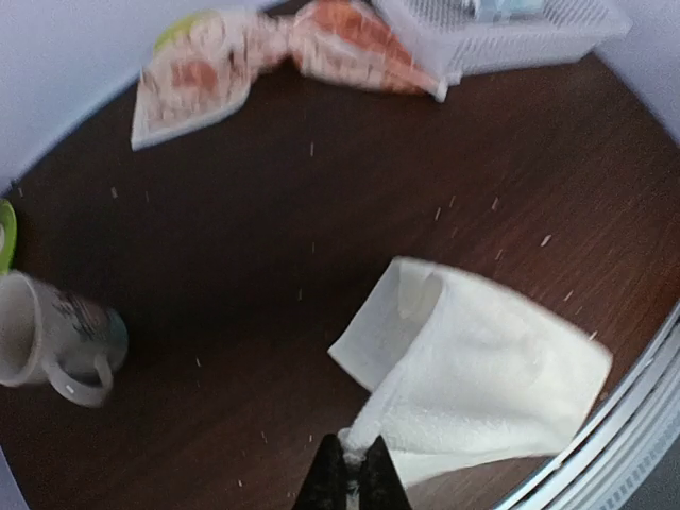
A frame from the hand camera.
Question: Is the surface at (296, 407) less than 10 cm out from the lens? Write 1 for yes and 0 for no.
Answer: 0

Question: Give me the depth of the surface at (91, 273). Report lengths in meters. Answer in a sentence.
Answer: The distance from the camera to the surface at (91, 273) is 0.350 m.

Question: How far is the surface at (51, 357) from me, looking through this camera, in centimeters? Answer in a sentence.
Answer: The camera sees the surface at (51, 357) at a depth of 20.4 cm.

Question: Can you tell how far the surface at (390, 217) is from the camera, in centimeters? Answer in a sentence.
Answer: Looking through the camera, the surface at (390, 217) is about 35.9 cm away.

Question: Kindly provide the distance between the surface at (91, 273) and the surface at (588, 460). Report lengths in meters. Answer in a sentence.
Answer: The Euclidean distance from the surface at (91, 273) to the surface at (588, 460) measures 0.600 m.

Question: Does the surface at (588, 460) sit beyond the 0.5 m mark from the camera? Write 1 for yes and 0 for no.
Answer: 0

